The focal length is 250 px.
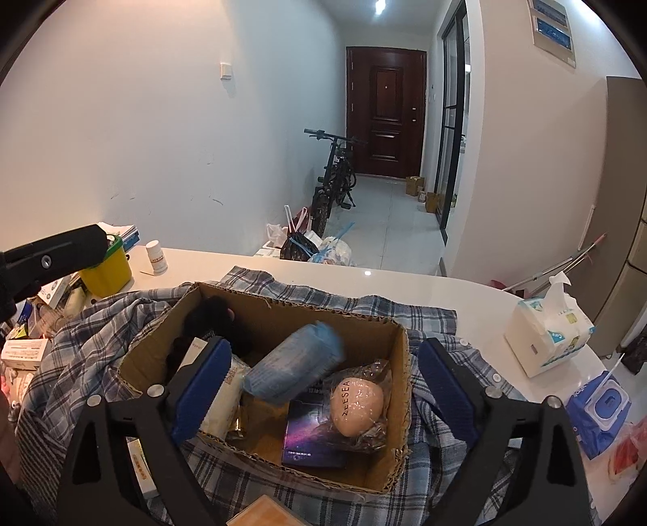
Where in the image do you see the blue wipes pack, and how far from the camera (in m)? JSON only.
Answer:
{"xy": [291, 370], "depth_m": 0.165}

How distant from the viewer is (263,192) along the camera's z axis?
5.068 feet

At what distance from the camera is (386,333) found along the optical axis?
19.5 cm

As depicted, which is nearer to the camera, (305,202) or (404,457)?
(404,457)

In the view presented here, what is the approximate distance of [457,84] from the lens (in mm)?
1429

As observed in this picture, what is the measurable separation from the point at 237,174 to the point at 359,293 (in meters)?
1.15

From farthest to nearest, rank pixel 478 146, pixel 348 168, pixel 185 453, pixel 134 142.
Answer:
pixel 348 168 > pixel 478 146 > pixel 134 142 > pixel 185 453

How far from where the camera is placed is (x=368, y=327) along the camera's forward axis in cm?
19.7

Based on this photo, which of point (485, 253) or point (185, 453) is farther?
point (485, 253)

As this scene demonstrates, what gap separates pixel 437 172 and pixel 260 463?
3.01m

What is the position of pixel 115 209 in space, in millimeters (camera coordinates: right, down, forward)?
(-677, -199, 584)

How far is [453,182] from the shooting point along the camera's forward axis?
1.98m

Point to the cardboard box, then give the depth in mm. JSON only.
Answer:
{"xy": [279, 308], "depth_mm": 211}

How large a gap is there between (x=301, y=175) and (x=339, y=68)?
6.537ft

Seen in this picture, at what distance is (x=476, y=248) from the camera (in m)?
1.26

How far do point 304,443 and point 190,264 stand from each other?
39.5cm

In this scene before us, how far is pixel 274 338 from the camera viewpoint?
0.23m

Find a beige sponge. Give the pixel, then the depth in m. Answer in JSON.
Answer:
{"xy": [356, 407], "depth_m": 0.149}

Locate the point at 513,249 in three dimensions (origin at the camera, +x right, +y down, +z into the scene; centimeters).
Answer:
(115.0, -12.8, 117.2)

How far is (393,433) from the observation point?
0.418 ft
